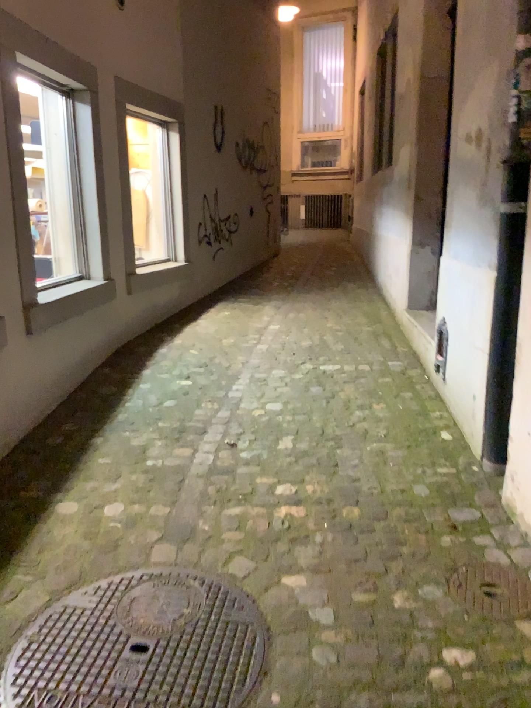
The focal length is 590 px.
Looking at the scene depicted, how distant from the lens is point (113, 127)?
3.81 meters

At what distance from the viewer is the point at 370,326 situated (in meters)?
4.56

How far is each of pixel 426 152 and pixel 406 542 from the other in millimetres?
3087

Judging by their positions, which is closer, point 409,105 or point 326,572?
point 326,572

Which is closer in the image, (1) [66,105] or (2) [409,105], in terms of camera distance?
(1) [66,105]

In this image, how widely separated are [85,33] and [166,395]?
216cm

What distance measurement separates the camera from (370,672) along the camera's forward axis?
1509 mm

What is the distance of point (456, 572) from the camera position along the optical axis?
190cm

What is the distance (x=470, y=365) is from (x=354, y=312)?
2259 millimetres

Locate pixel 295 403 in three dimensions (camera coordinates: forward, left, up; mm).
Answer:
(3197, -171, -312)

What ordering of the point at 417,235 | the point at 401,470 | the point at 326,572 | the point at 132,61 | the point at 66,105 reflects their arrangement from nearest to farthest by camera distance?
the point at 326,572 → the point at 401,470 → the point at 66,105 → the point at 132,61 → the point at 417,235

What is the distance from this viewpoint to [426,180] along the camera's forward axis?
4258 millimetres

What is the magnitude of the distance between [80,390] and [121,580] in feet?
5.68

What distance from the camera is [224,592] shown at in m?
1.83

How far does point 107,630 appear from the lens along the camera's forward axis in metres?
1.68

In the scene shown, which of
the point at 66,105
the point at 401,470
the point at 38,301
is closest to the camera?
the point at 401,470

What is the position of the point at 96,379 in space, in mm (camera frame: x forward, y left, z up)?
(3596, 1022, -199)

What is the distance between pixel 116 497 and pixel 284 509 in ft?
2.21

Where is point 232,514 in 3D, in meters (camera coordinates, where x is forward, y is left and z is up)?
(2.22, 0.12, -0.63)

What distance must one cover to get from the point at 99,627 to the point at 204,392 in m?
1.77

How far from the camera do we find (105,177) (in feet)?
12.5

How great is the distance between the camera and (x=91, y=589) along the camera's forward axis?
73.0 inches

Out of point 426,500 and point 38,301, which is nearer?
point 426,500
